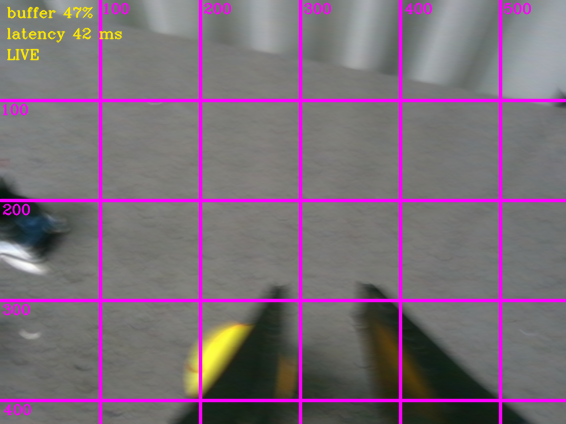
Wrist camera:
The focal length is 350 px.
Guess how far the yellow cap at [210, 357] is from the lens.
14.1 centimeters.
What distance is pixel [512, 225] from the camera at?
27.9 centimeters.
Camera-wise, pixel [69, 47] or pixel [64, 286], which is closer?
Pixel [64, 286].
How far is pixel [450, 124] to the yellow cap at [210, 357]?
32.6 centimeters.
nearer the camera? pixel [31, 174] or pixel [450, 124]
Pixel [31, 174].
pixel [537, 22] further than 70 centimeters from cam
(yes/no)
No.
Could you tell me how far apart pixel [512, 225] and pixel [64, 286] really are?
33.8 centimeters.
